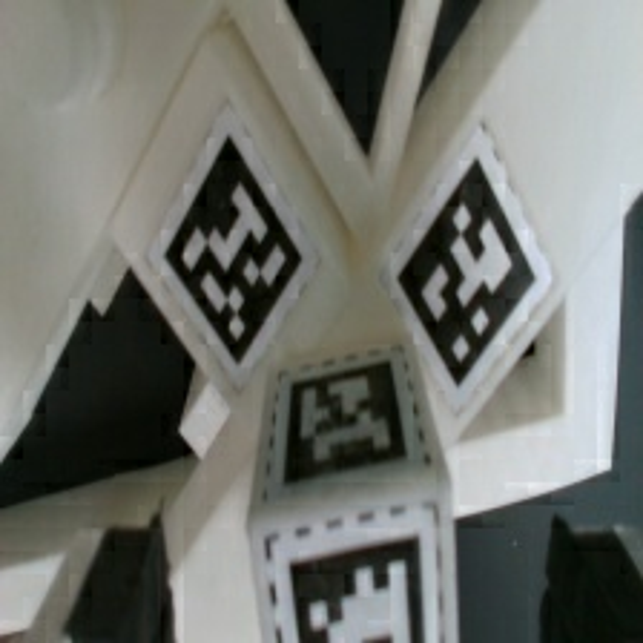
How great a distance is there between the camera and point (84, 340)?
20.5 centimetres

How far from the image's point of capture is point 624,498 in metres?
0.222

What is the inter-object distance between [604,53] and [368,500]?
2.45 inches

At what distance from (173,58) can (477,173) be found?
0.190ft

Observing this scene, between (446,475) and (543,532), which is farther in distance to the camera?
(543,532)

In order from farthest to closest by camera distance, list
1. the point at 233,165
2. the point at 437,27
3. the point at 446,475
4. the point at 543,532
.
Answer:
the point at 543,532
the point at 437,27
the point at 233,165
the point at 446,475

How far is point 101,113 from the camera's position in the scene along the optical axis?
0.084m

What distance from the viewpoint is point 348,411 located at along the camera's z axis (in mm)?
81

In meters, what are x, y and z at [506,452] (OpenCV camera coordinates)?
(0.073, 0.031, 0.184)

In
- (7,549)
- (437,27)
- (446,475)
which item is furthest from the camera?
(7,549)

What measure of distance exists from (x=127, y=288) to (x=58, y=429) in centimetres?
5.7

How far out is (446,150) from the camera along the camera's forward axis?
0.282 ft

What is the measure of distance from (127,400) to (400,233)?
0.537 feet

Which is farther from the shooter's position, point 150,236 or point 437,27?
point 437,27

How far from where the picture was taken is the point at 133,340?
0.204 m

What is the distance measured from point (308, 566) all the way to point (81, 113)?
6.2cm

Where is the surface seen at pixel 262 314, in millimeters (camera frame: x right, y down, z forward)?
(-13, 0, 94)

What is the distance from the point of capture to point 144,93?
0.274 ft

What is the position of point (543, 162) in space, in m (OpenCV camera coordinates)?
(0.041, -0.017, 0.086)

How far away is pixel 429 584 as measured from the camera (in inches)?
2.72

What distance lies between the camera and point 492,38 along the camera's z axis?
0.291ft
